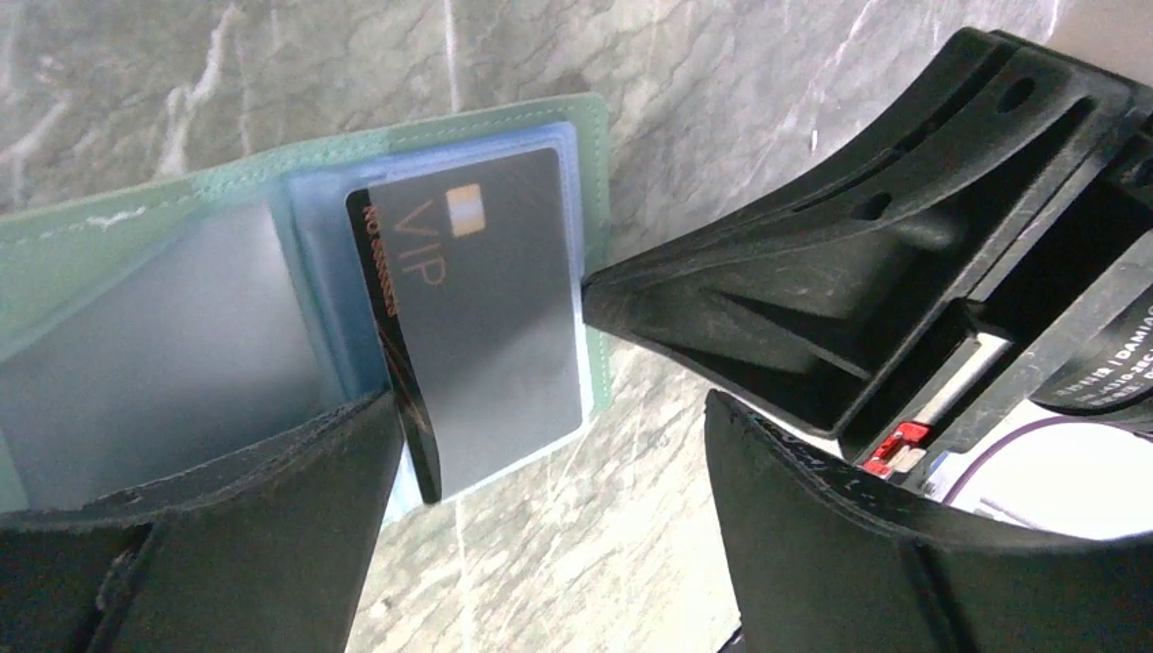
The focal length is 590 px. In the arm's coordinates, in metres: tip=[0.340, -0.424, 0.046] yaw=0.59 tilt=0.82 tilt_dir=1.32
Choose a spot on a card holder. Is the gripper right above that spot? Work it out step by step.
Card holder: pixel (242, 373)
Where the gripper would land: (506, 370)
Offset right in the image ≈ -0.064 m
Offset up in the image ≈ 0.014 m
Image right, in the arm's axes = (cos(yaw), sin(yaw)) = (cos(0.59), sin(0.59)) = (0.831, 0.556)
Image up, in the arm's axes = (-sin(yaw), cos(yaw)) = (-0.556, 0.831)
Move = offset right × image right + offset up × image up = -0.064 × (0.831, 0.556) + 0.014 × (-0.556, 0.831) = (-0.061, -0.024) m
Goal = tip + move = (0.340, -0.424) + (-0.061, -0.024) = (0.279, -0.448) m
Distance to move = √((-0.061)² + (-0.024)²) = 0.066 m
Lined up (within 0.02 m)? 0.066 ≥ 0.02, so no
